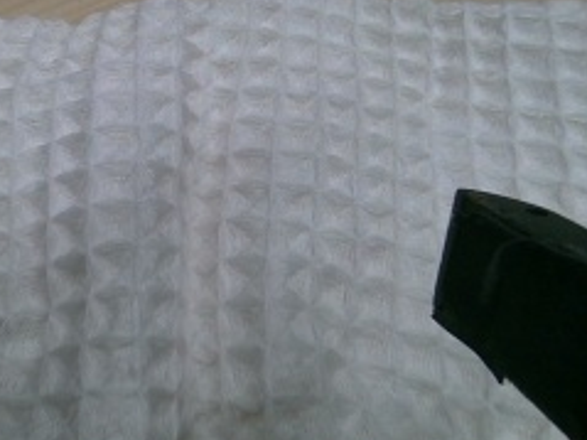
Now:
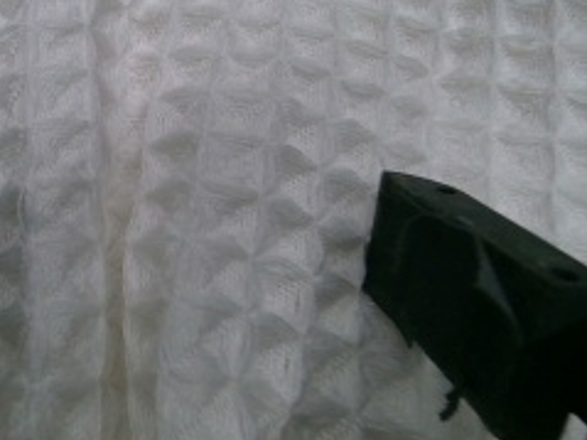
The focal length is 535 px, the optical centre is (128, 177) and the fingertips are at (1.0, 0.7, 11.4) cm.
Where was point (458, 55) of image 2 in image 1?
[443, 84]
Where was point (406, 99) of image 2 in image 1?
[411, 116]
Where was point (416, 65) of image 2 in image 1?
[415, 93]
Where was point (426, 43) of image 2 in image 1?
[420, 77]
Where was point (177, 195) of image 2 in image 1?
[256, 189]
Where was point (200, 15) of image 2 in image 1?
[260, 62]
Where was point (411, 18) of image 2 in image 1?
[408, 60]
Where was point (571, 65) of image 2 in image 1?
[520, 90]
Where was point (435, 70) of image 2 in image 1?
[428, 95]
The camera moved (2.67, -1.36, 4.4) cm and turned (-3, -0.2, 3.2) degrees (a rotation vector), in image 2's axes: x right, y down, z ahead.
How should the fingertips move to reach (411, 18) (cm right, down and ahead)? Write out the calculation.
Same point in image 1: (408, 60)
Lens distortion: too large to triangulate
Depth by eye ≈ 12.6 cm
Right of the camera = (x - centre x) · depth / focal length = (411 - 128) · 12.6 / 535 = 6.7 cm
Down from the camera = (y - centre y) · depth / focal length = (18 - 177) · 12.6 / 535 = -3.7 cm
From the fingertips = (right, down, depth) - fingertips = (6.7, -3.7, 12.6) - (1.0, 0.7, 11.4) = (5.7, -4.4, 1.2) cm
Would the fingertips close on that exact spot? no
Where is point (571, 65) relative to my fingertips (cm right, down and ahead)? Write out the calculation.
Same point in image 1: (520, 90)
Lens distortion: too large to triangulate
Depth by eye ≈ 12.0 cm
Right of the camera ≈ 10.1 cm
Down from the camera ≈ -2.6 cm
From the fingertips = (right, down, depth) - fingertips = (10.1, -2.6, 12.0) - (1.0, 0.7, 11.4) = (9.1, -3.3, 0.6) cm
Would the fingertips close on that exact spot? no
